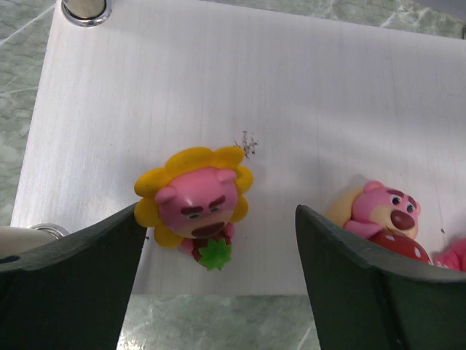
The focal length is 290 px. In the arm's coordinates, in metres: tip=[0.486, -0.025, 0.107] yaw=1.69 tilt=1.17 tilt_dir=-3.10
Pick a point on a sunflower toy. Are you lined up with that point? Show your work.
Sunflower toy: pixel (198, 206)
Spot straight below the gripper: (220, 210)
Error right in the image ≈ -0.014 m
Error up in the image ≈ -0.003 m
Image right, in the arm's axes = (cos(yaw), sin(yaw)) = (cos(1.69), sin(1.69)) = (-0.119, 0.993)
Image up, in the arm's axes = (-sin(yaw), cos(yaw)) = (-0.993, -0.119)
Move = error right × image right + error up × image up = -0.014 × (-0.119, 0.993) + (-0.003) × (-0.993, -0.119) = (0.005, -0.014) m
Target = tip + move = (0.486, -0.025) + (0.005, -0.014) = (0.491, -0.039) m
Length of the move = √(0.005² + (-0.014)²) = 0.015 m
Lined up (within 0.02 m)? 0.015 < 0.02, so yes
